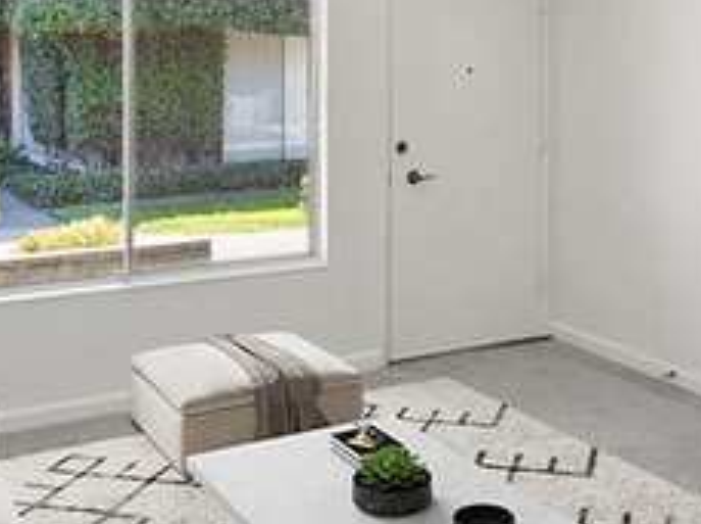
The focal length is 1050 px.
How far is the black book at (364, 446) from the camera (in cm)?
311.1
